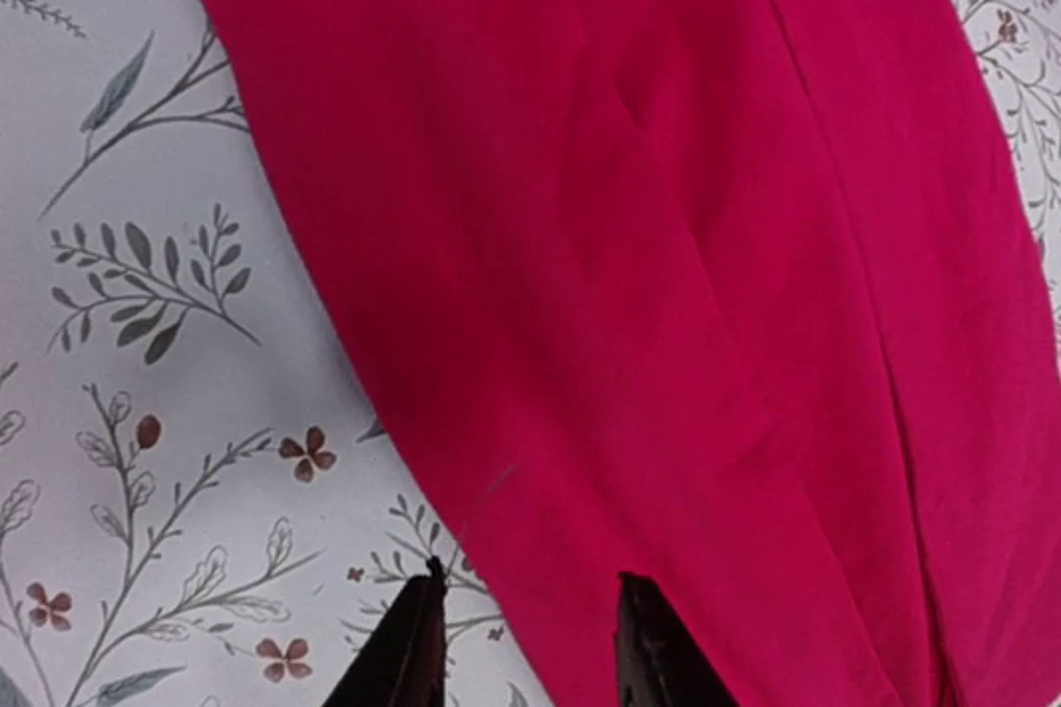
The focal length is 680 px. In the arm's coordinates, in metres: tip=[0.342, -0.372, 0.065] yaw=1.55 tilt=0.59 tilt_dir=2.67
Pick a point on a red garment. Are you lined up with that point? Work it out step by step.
Red garment: at (626, 128)
Spot straight below the gripper: (460, 502)
Offset right in the picture ≈ 0.038 m
Offset up in the picture ≈ 0.089 m
Picture right, in the arm's axes = (cos(yaw), sin(yaw)) = (cos(1.55), sin(1.55)) = (0.021, 1.000)
Picture up, in the arm's axes = (-sin(yaw), cos(yaw)) = (-1.000, 0.021)
Move = offset right * picture right + offset up * picture up = 0.038 * (0.021, 1.000) + 0.089 * (-1.000, 0.021) = (-0.088, 0.040) m
Target = tip + move = (0.342, -0.372) + (-0.088, 0.040) = (0.254, -0.332) m
Distance to move = sqrt((-0.088)^2 + 0.040^2) = 0.097 m
Lined up (within 0.02 m)? 0.097 >= 0.02, so no
